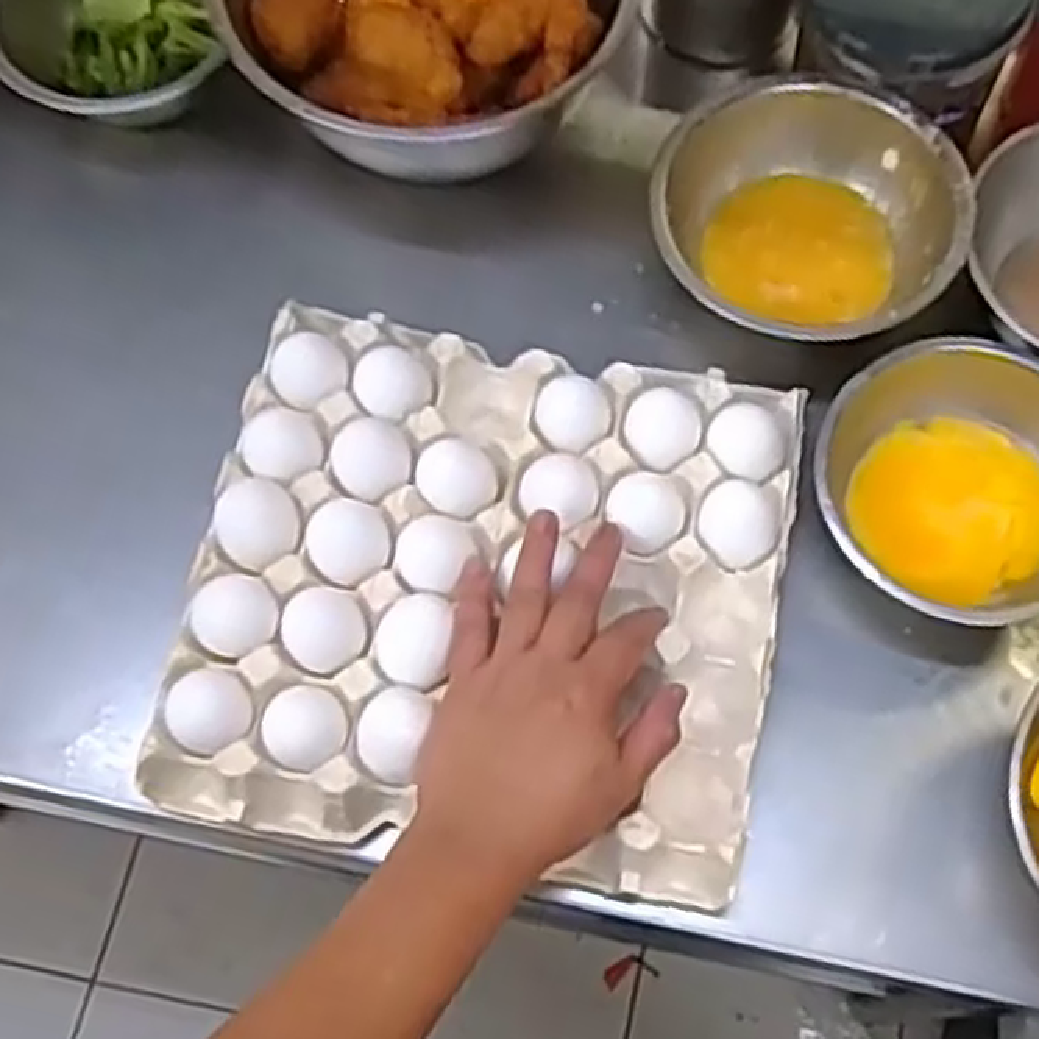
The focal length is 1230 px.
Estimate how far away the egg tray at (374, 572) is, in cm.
63.7
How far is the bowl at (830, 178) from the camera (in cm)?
69.6
